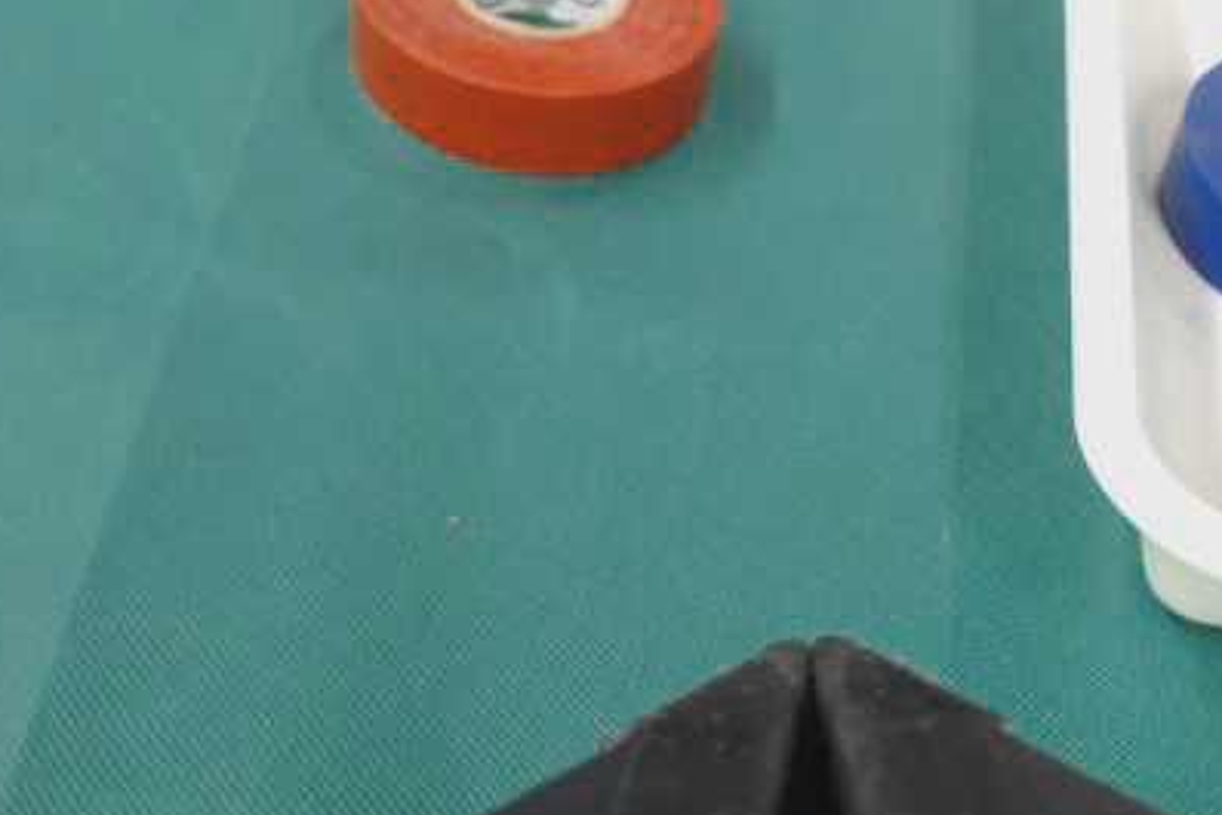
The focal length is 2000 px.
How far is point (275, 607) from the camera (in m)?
0.309
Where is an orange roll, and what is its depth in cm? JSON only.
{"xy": [469, 63], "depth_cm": 37.5}
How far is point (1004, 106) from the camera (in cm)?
41.2
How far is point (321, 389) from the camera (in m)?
0.340
